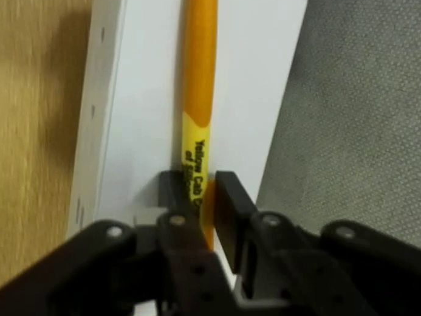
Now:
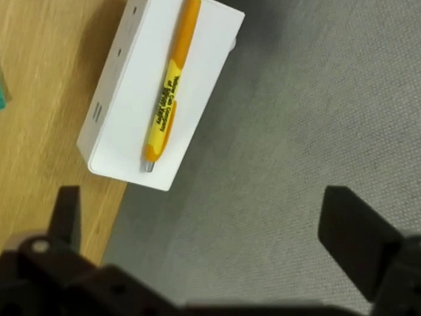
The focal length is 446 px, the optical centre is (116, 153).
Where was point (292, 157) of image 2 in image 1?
out of view
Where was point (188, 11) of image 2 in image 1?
[195, 16]
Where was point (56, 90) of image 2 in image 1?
[21, 172]
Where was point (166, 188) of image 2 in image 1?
hidden
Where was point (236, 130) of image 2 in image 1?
[307, 164]
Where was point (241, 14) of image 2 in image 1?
out of view
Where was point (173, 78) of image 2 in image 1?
[194, 146]
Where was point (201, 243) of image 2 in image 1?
out of view
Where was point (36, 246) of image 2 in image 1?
on the gripper
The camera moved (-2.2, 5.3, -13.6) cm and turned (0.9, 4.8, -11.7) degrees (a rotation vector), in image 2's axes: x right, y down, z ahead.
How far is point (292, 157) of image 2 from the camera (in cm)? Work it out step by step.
Match in image 1: out of view, so can't triangulate
Depth by eye ~ 35.5 cm
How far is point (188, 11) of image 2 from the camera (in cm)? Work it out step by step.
Match in image 1: (195, 16)
Lens distortion: small
Without the rotation = (195, 16) rotated by (-0.9, -4.8, 11.7) degrees = (182, 40)
Shift in y = 40 - 11 = 29 px
Pixels from centre = 40 - 153 = -113 px
Depth = (focal length * move down - pixels from centre * move ahead) / shift = (446 * 5.3 - (-113) * (-13.6)) / 29 = (2363.8 - 1536.8) / 29 = 827 / 29 = 28.5 cm
